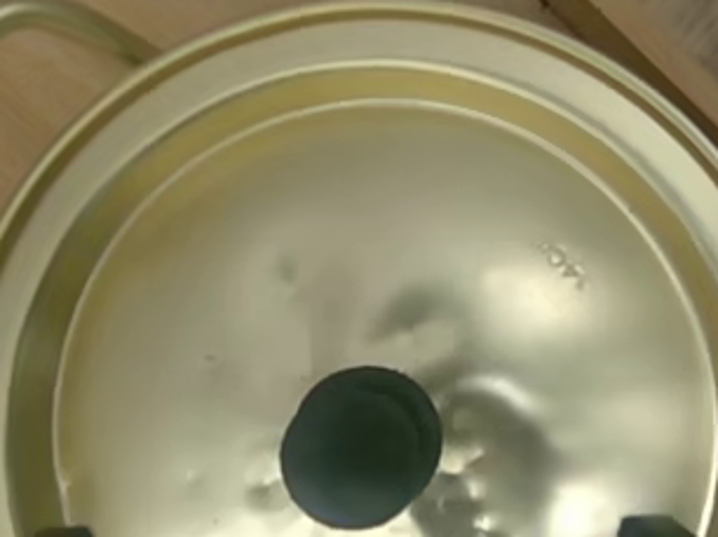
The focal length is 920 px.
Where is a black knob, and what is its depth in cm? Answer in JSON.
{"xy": [364, 449], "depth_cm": 15.0}
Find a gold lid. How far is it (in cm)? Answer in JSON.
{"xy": [402, 233], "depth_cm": 17.8}
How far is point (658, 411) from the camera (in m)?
0.18
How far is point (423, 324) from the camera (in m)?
0.18
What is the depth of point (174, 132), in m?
0.18
